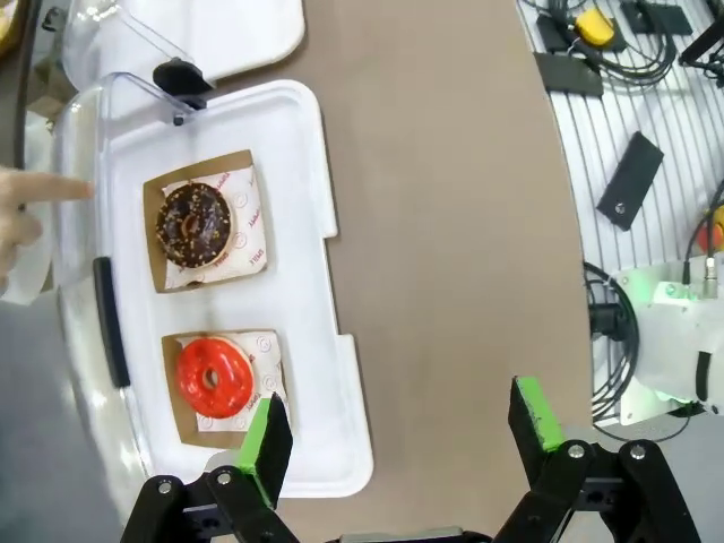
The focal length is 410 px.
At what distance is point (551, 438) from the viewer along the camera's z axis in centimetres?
10.0

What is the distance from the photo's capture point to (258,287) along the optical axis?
414mm

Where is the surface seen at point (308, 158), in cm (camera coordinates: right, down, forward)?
(-4.7, -12.7, 41.5)

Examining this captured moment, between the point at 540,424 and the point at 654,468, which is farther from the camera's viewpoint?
the point at 540,424

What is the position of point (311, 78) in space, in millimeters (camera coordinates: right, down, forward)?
(-47, -227, 423)

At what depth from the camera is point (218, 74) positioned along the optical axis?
413mm

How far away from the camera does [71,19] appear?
426mm

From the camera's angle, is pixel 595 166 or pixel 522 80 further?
pixel 595 166

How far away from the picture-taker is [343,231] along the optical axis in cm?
42.0

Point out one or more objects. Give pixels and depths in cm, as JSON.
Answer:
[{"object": "red donut", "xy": [215, 375], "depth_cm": 39.4}]

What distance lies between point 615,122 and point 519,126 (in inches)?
12.40

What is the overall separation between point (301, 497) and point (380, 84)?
1.513 ft

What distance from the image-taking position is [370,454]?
412mm

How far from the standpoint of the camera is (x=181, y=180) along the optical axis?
1.343ft

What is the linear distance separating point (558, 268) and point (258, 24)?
44.7 centimetres

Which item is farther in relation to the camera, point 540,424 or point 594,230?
point 594,230

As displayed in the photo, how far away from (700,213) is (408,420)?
60.3 cm

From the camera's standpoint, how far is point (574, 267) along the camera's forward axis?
0.407 m
